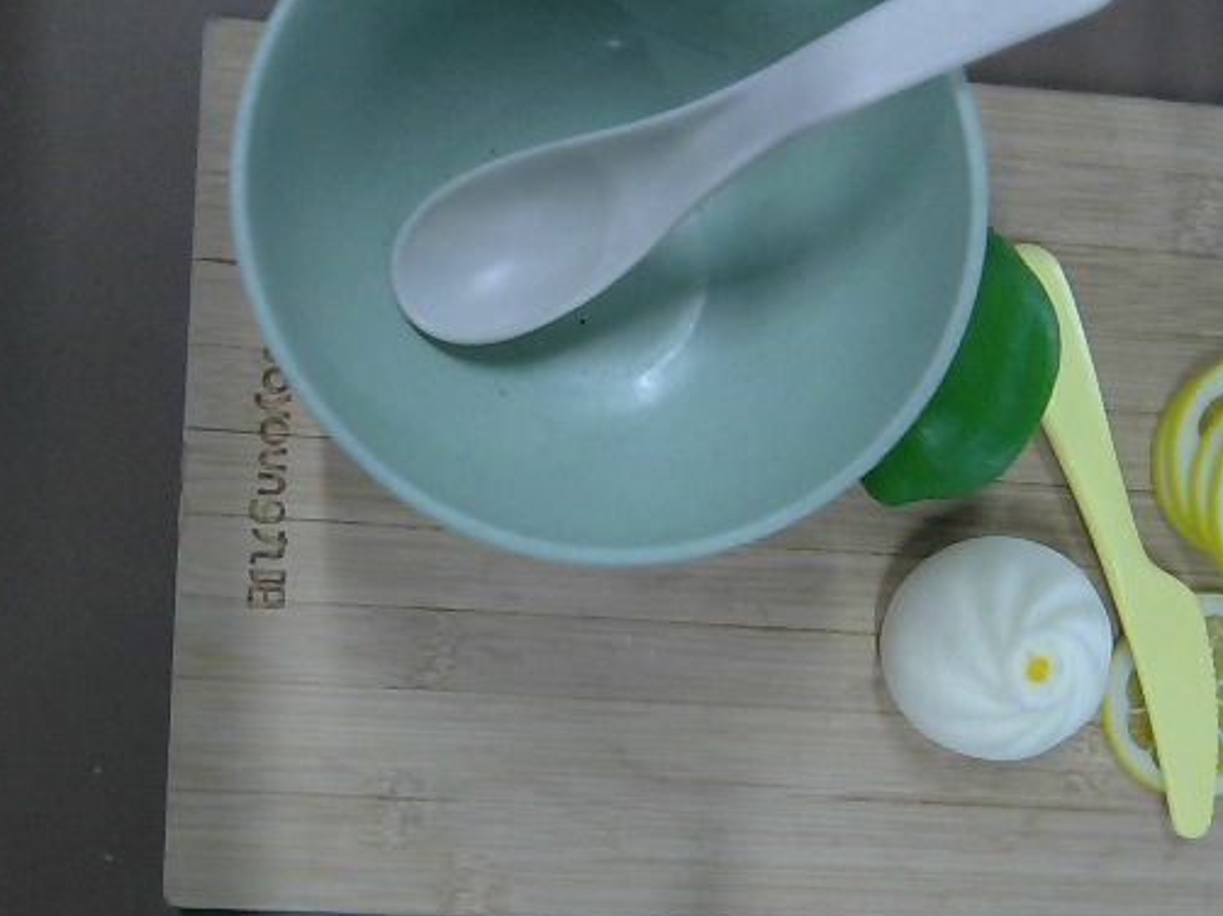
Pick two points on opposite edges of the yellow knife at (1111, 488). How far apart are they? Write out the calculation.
Actual size ≈ 16.5 cm
Edge pixels: (1034, 248), (1213, 800)
Apparent size = √((1213 − 1034)² + (800 − 248)²) = 580 px
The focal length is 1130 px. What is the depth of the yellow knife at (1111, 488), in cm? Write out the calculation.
Depth = focal length × actual size ÷ apparent size = 1130 × 16.5 ÷ 580 = 32.1 cm
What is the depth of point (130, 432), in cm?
31.3
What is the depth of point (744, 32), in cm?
23.5
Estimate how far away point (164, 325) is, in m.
0.312
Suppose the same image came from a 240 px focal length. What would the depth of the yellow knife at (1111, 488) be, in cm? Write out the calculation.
Depth = focal length × actual size ÷ apparent size = 240 × 16.5 ÷ 580 = 6.8 cm
